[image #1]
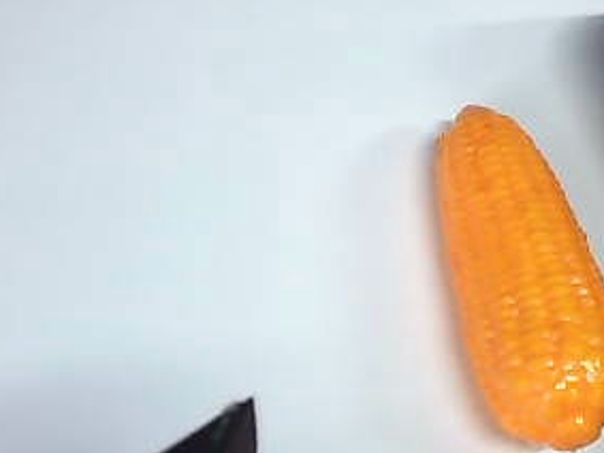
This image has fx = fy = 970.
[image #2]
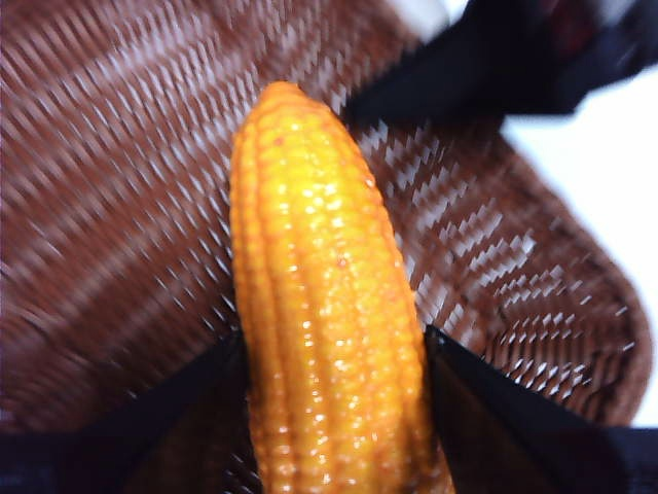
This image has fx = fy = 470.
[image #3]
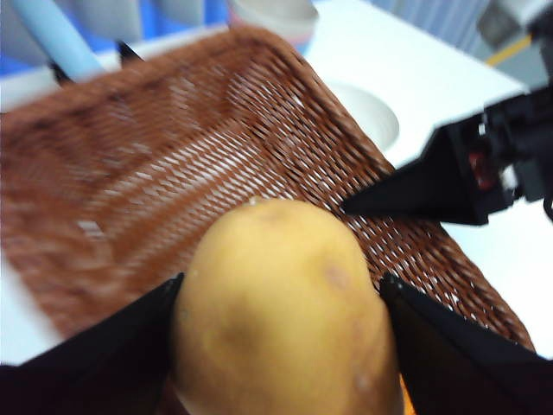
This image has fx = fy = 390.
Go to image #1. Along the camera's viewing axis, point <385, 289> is 352mm out.
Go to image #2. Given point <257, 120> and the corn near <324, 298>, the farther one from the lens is point <257, 120>.
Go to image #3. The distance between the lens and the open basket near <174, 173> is 292mm.
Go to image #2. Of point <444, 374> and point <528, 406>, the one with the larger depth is point <444, 374>.
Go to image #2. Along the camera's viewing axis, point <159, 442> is 98mm out.
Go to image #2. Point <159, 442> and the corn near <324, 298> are 60mm apart.
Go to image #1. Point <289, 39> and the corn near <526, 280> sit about 154mm from each other.
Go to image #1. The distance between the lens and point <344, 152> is 380mm.
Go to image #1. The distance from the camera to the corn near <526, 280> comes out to 310mm.
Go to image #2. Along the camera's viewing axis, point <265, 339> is 146mm out.
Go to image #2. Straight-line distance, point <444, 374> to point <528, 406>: 31mm.
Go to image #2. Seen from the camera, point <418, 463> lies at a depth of 137mm.
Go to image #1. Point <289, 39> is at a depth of 404mm.
